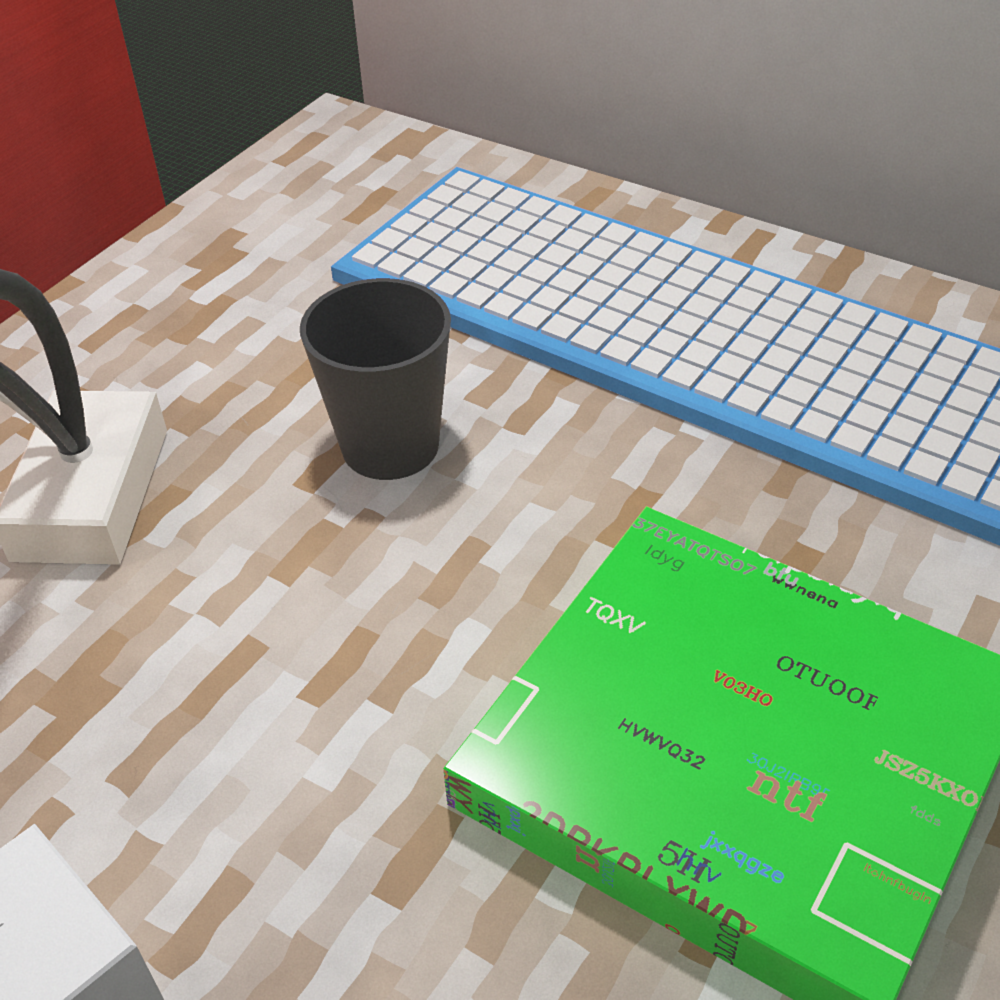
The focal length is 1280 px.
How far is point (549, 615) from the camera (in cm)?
58.3
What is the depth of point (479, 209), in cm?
79.2
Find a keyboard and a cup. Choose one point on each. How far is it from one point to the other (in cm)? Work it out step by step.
Keyboard: pixel (710, 342), depth ≈ 69.1 cm
Cup: pixel (382, 399), depth ≈ 59.9 cm
Gap in the image plane ≈ 17.4 cm
Depth gap = 69.1 − 59.9 = 9.2 cm
Distance = √(gap in the image plane² + depth gap²) = √(17.4² + 9.2²) = 19.7 cm
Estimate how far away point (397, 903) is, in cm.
48.6
